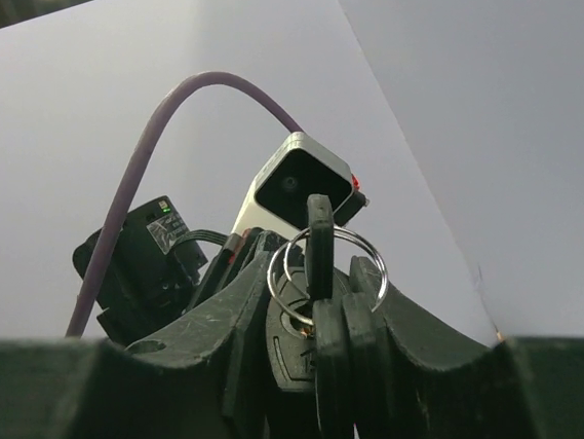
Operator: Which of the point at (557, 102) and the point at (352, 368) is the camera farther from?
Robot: point at (557, 102)
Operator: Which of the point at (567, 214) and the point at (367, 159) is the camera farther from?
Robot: point at (367, 159)
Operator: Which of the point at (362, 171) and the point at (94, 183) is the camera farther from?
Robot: point at (362, 171)
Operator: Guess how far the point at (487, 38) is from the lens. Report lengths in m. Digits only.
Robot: 0.635
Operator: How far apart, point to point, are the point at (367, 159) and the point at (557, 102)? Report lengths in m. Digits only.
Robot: 0.374
